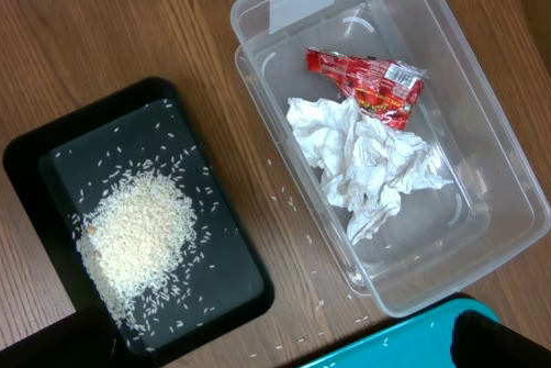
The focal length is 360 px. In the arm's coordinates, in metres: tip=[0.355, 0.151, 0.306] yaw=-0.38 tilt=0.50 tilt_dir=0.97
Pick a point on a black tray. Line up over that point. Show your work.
Black tray: pixel (53, 155)
Where the gripper would land: (251, 238)
Offset right in the picture ≈ -0.218 m
Offset up in the picture ≈ 0.091 m
Picture right, in the arm's axes = (cos(yaw), sin(yaw)) = (cos(-0.38), sin(-0.38)) = (0.929, -0.371)
Picture up, in the arm's axes = (-sin(yaw), cos(yaw)) = (0.371, 0.929)
Move = offset right × picture right + offset up × picture up = -0.218 × (0.929, -0.371) + 0.091 × (0.371, 0.929) = (-0.169, 0.165) m
New position = tip + move = (0.355, 0.151) + (-0.169, 0.165) = (0.186, 0.316) m
Length of the move = √((-0.169)² + 0.165²) = 0.236 m
Lined up to begin with (within 0.02 m)? 0.236 ≥ 0.02, so no
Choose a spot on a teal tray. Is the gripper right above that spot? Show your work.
Teal tray: pixel (396, 363)
Where the gripper would land: (251, 238)
Offset right in the picture ≈ 0.170 m
Offset up in the picture ≈ -0.145 m
Picture right, in the arm's axes = (cos(yaw), sin(yaw)) = (cos(-0.38), sin(-0.38)) = (0.929, -0.371)
Picture up, in the arm's axes = (-sin(yaw), cos(yaw)) = (0.371, 0.929)
Move = offset right × picture right + offset up × picture up = 0.170 × (0.929, -0.371) + (-0.145) × (0.371, 0.929) = (0.104, -0.198) m
New position = tip + move = (0.355, 0.151) + (0.104, -0.198) = (0.459, -0.047) m
Length of the move = √(0.104² + (-0.198)²) = 0.224 m
Lined up (within 0.02 m)? 0.224 ≥ 0.02, so no
